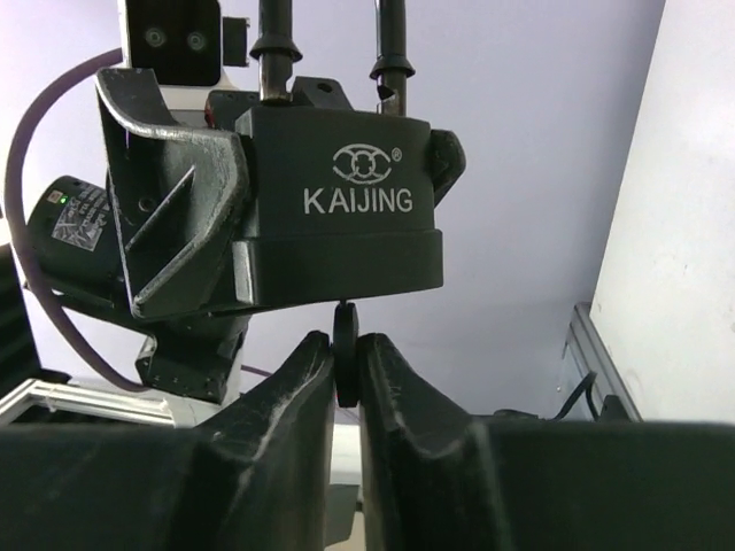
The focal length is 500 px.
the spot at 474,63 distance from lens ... 60.2 cm
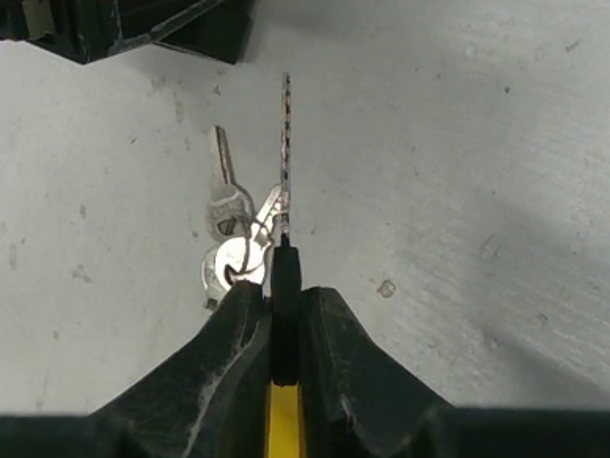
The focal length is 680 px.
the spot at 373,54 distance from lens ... 19.4 cm
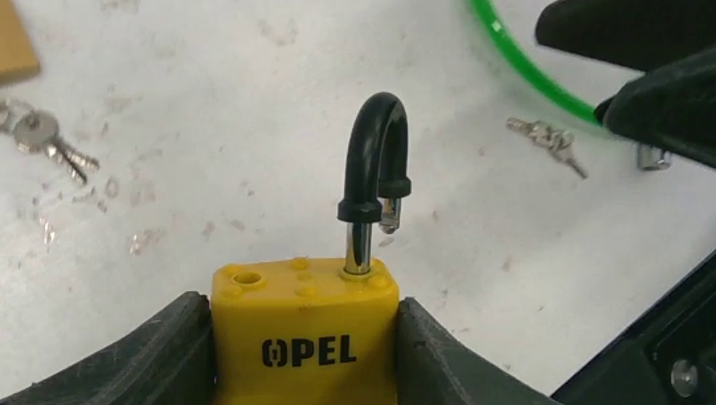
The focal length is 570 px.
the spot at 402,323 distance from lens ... 12.1 cm
